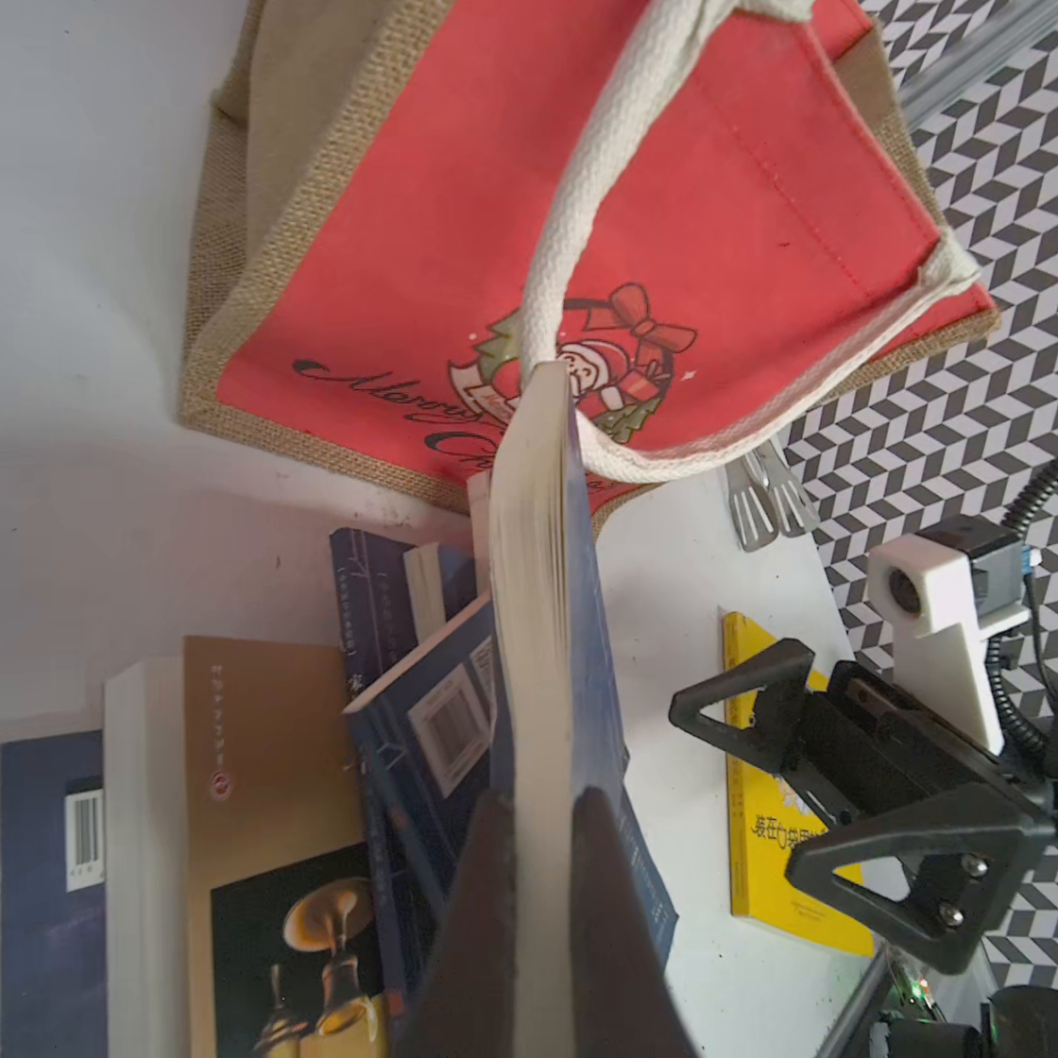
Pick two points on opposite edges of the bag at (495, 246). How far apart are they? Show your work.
Physical size ~ 31.9 cm
Edges: (194, 246), (962, 246)
Apparent size = 962 - 194 = 768 px
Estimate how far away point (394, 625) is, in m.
0.263
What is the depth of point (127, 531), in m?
0.265
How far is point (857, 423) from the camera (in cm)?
76.6
